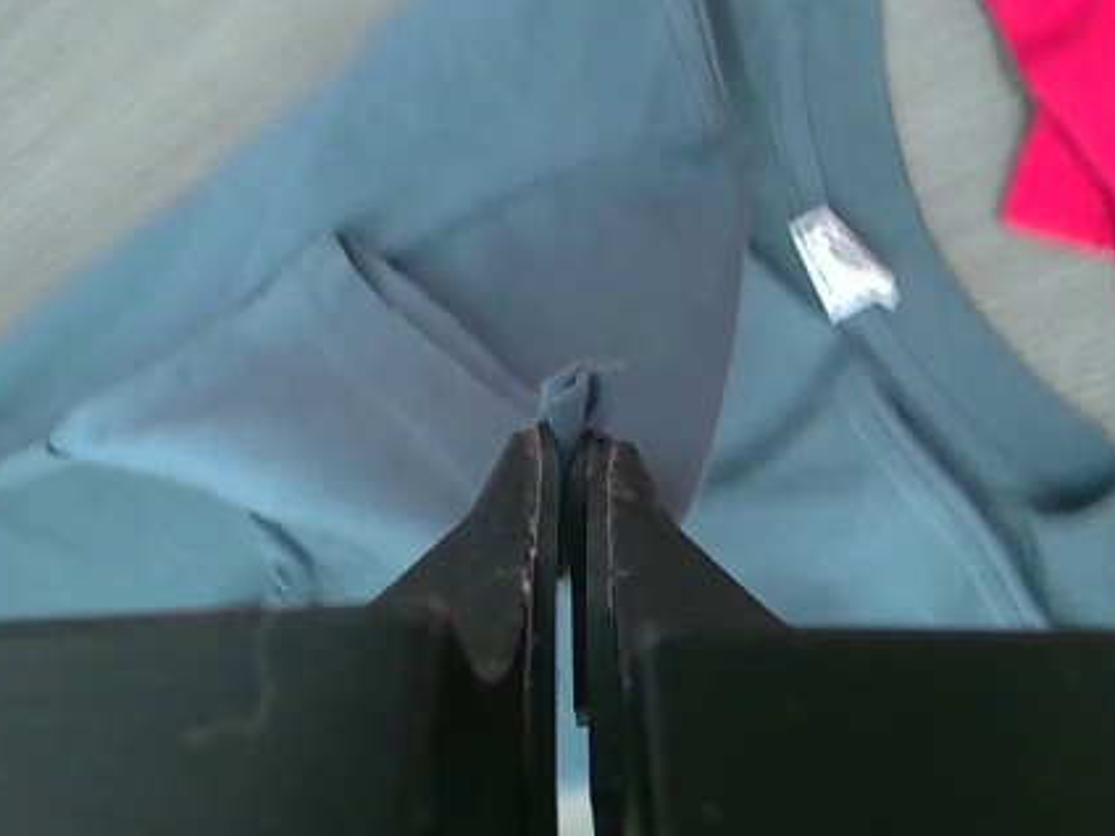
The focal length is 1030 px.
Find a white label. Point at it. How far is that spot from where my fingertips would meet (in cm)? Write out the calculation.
Where the fingertips would meet: at (581, 457), depth ≈ 14.9 cm
White label: at (840, 261), depth ≈ 28.4 cm
Ahead = object depth - fingertip depth = 28.4 - 14.9 = 13.5 cm
Right of the fingertips ≈ 6.9 cm
Down from the fingertips ≈ -3.8 cm
Total distance = sqrt(ahead^2 + right^2 + down^2) = sqrt(13.5^2 + 6.9^2 + (-3.8)^2) = 15.6 cm
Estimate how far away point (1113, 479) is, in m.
0.26
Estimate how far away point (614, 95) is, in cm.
29.9
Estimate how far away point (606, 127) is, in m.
0.30
